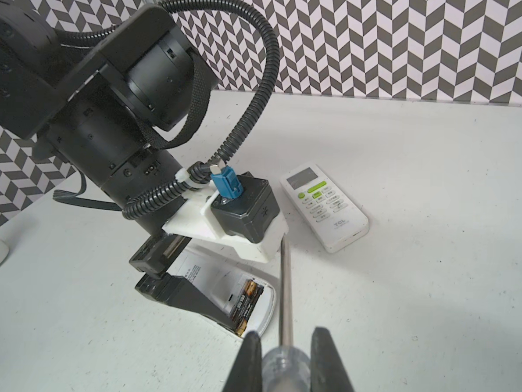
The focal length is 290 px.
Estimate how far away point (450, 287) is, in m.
0.26
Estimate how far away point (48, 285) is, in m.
0.40
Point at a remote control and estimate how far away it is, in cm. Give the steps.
Location: (337, 221)
Edge pixels: (305, 218), (342, 192)
Apparent size = sqrt((342 - 305)^2 + (218 - 192)^2) = 45 px
Real size ≈ 5.6 cm
Depth = focal length * real size / apparent size = 290 * 5.6 / 45 = 36.1 cm
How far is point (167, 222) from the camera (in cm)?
22.0
